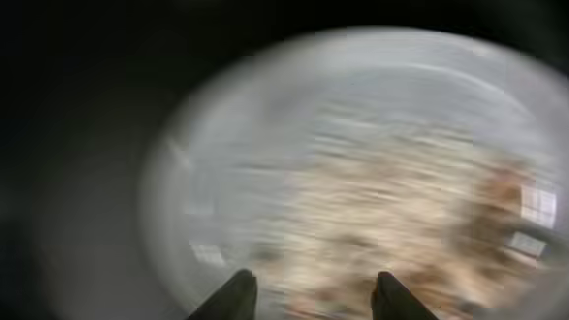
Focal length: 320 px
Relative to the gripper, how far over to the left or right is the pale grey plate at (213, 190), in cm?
Left 4.8 cm.
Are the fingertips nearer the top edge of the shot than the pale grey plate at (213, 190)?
No.
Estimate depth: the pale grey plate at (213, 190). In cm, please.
About 15.2 cm.
